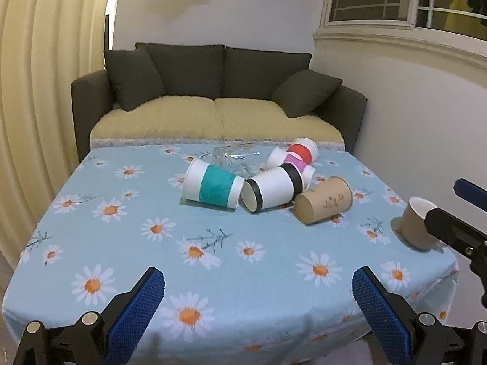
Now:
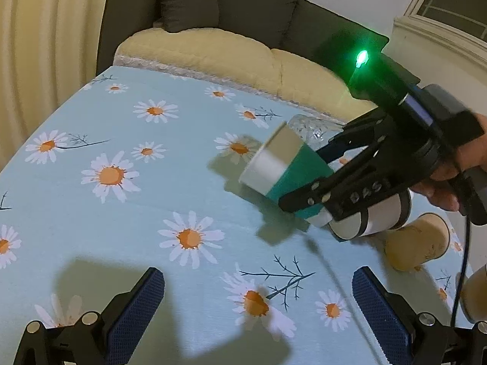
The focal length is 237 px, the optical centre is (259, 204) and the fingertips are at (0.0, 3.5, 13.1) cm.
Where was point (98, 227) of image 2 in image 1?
[107, 234]
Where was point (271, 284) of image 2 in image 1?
[205, 242]
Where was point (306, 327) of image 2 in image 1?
[229, 260]
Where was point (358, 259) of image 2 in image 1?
[268, 222]
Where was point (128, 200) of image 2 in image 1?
[122, 219]
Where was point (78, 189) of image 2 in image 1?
[92, 219]
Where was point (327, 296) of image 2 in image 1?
[244, 244]
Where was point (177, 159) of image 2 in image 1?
[147, 194]
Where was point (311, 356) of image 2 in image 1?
[232, 275]
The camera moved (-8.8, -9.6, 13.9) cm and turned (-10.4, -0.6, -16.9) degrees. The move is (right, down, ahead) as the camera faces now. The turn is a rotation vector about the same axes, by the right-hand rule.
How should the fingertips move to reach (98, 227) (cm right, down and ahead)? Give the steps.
In image 1: (107, 234)
Lens distortion: too large to triangulate
Estimated depth ≈ 16.0 cm
Right of the camera ≈ -13.2 cm
Down from the camera ≈ 1.9 cm
From the fingertips = (right, down, depth) - fingertips = (-13.2, 1.9, 16.0) - (0.0, 3.5, 13.1) = (-13.2, -1.6, 2.9) cm
Would the fingertips close on that exact spot? no
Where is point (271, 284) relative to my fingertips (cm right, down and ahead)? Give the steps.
In image 1: (205, 242)
Lens distortion: small
Without the rotation = (205, 242) rotated by (10.4, 0.6, 16.9) degrees = (206, 182)
Parallax in y = 182 - 284 = -102 px
Pixels from centre = 182 - 204 = -22 px
Depth = (focal length · move down - pixels from centre · move ahead) / parallax = (237 · (-9.6) - (-22) · 13.9) / (-102) = (-2275.2 - (-305.8)) / (-102) = -1969.4 / (-102) = 19.3 cm
Right of the camera ≈ 1.0 cm
Down from the camera ≈ 6.8 cm
From the fingertips = (right, down, depth) - fingertips = (1.0, 6.8, 19.3) - (0.0, 3.5, 13.1) = (1.0, 3.3, 6.2) cm
Would the fingertips close on that exact spot? no
